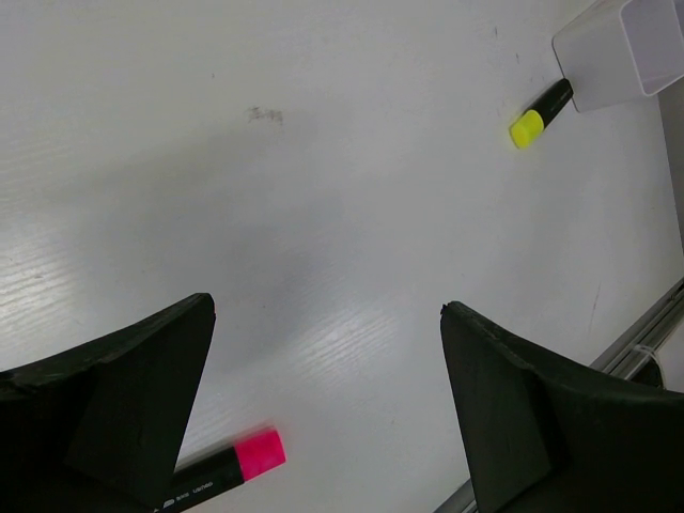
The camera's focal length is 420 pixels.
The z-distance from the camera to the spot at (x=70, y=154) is 24.3 centimeters.
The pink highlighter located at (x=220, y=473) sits 28.0 centimeters from the camera.
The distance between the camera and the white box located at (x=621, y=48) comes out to 40.1 centimeters.
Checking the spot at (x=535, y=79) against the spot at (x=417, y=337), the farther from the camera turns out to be the spot at (x=535, y=79).
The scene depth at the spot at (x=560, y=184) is 46.6 centimeters.
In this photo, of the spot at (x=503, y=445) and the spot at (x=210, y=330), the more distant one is the spot at (x=210, y=330).
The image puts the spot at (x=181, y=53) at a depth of 27.0 centimeters.
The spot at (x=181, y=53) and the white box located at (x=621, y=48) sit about 40.3 centimeters from each other.
